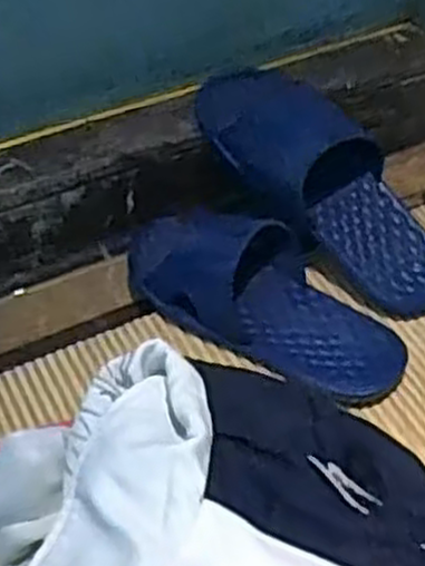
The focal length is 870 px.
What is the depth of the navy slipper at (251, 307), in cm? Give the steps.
Opposite edges: (136, 234), (408, 359)
Actual size across the view ≈ 25.0 cm
Size in pixels = sqrt((408 - 136)^2 + (359 - 234)^2) = 299 px
Distance = focal length * actual size / size in pixels = 870 * 25.0 / 299 = 72.7 cm
